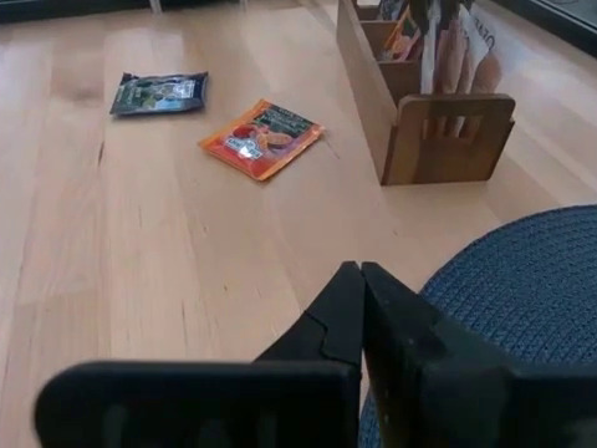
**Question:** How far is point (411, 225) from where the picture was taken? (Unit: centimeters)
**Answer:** 25.0cm.

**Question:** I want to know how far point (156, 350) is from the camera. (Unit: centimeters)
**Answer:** 19.7cm.

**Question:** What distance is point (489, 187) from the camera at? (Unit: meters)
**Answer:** 0.273m.

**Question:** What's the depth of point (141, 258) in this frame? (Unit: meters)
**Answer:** 0.235m.

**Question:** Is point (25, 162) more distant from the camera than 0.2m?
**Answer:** Yes.

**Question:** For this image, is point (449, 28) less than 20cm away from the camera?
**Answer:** No.

